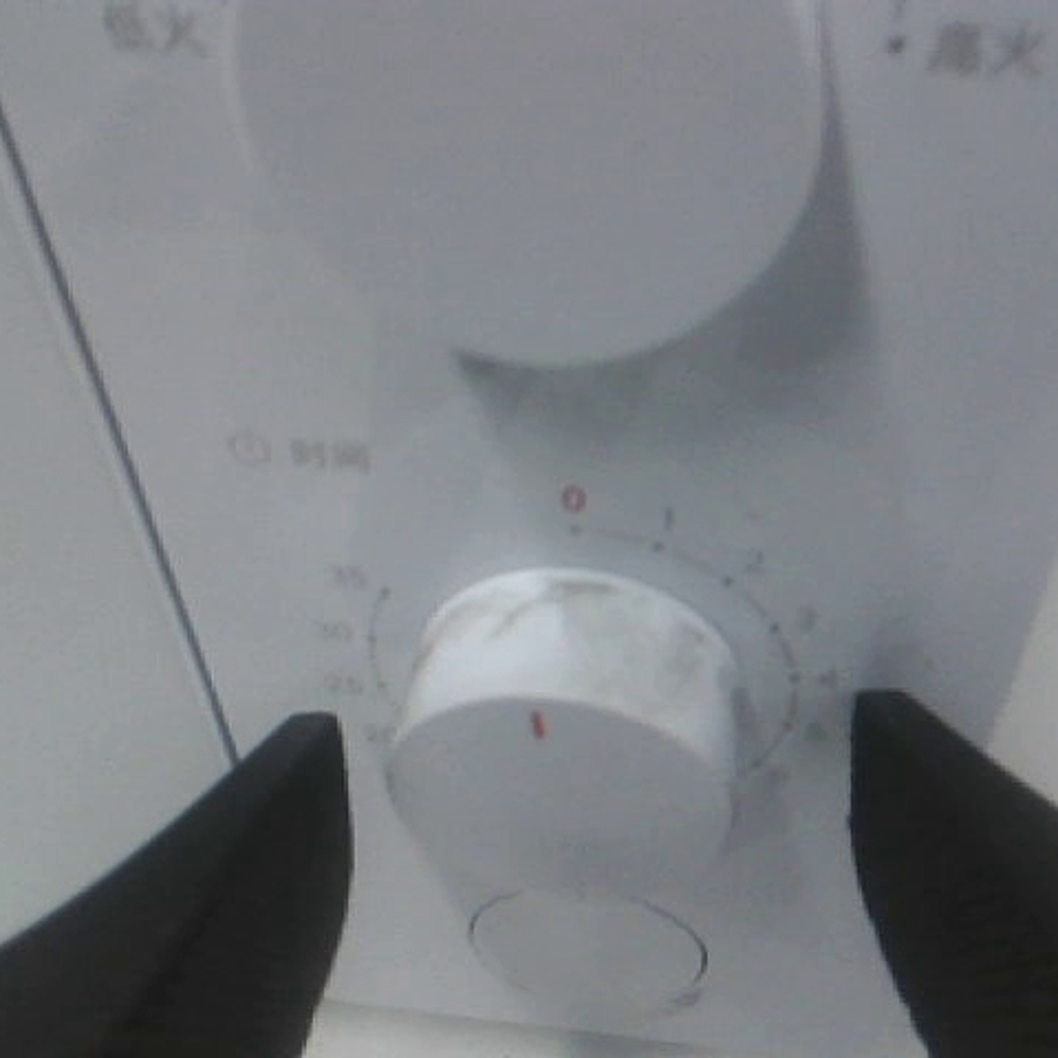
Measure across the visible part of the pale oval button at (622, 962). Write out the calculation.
Physical size ≈ 3.4 cm
Opposite edges: (472, 946), (704, 972)
Size in the image = √((704 − 472)² + (972 − 946)²) = 233 px
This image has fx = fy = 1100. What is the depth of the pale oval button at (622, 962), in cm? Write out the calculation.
Depth = focal length × physical size / size in the image = 1100 × 3.4 / 233 = 16.1 cm
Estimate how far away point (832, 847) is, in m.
0.14
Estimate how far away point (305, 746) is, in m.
0.10
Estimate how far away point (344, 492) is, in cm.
10.8
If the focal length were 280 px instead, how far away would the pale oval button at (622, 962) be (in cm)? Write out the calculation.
Depth = focal length × physical size / size in the image = 280 × 3.4 / 233 = 4.1 cm
